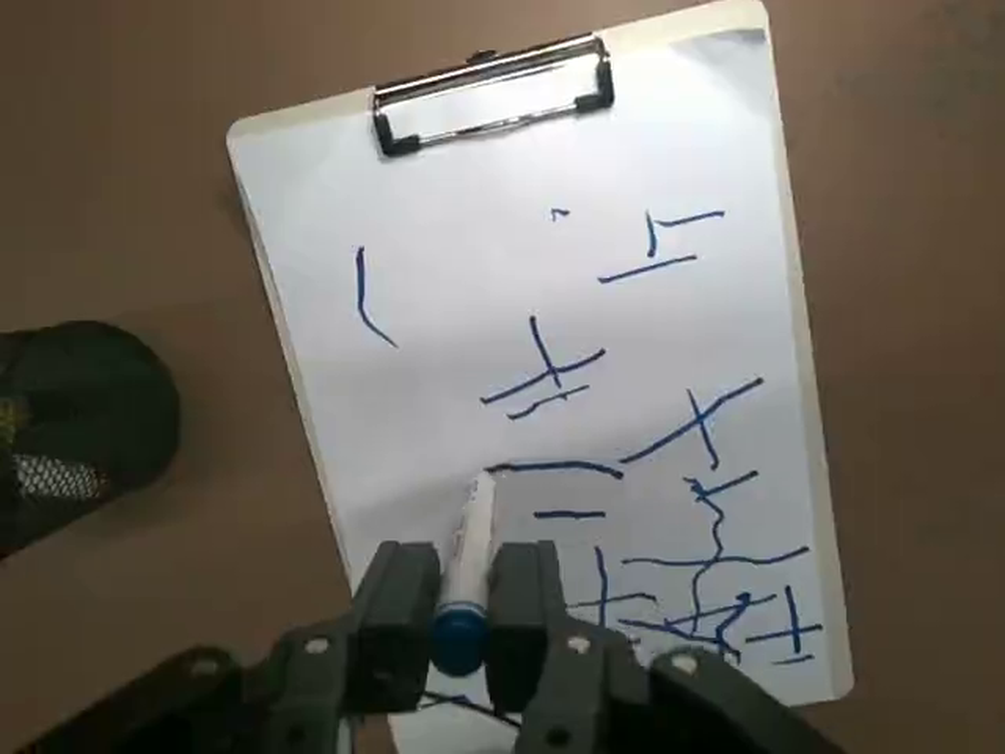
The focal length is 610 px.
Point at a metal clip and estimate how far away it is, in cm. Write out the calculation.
Position in the image: (492, 93)
Edge pixels: (372, 120), (611, 66)
Apparent size = sqrt((611 - 372)^2 + (120 - 66)^2) = 245 px
True size ≈ 9.6 cm
Depth = focal length * true size / apparent size = 610 * 9.6 / 245 = 23.9 cm
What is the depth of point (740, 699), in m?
0.089
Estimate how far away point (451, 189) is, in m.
0.249
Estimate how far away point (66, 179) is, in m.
0.260
